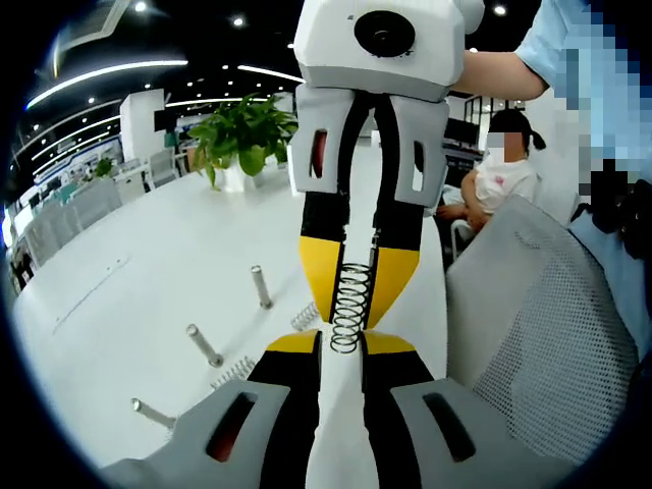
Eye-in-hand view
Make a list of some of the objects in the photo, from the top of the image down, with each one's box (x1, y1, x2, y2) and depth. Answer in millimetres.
- green potted plant: [189, 95, 297, 192]; 482 mm
- white pillar: [446, 96, 467, 120]; 4498 mm
- gray mesh chair: [150, 149, 179, 187]; 2128 mm
- silver metal bolt: [252, 265, 273, 310]; 237 mm
- silver metal bolt: [186, 324, 224, 368]; 162 mm

